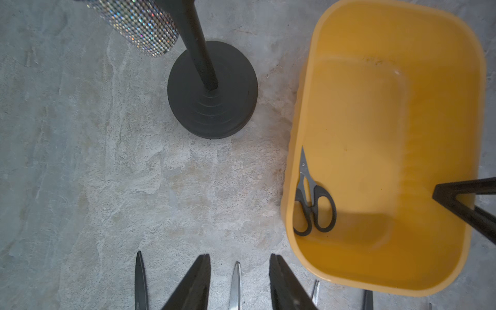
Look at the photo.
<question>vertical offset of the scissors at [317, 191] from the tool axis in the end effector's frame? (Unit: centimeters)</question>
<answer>3.9 down</answer>
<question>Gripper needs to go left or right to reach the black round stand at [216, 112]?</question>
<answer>left</answer>
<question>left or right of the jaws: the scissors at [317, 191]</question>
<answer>right</answer>
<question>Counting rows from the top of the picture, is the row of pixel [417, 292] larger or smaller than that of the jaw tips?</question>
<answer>larger</answer>
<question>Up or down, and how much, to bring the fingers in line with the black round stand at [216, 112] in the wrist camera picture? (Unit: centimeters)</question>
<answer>4.2 up</answer>
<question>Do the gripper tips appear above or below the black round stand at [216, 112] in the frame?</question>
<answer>below</answer>
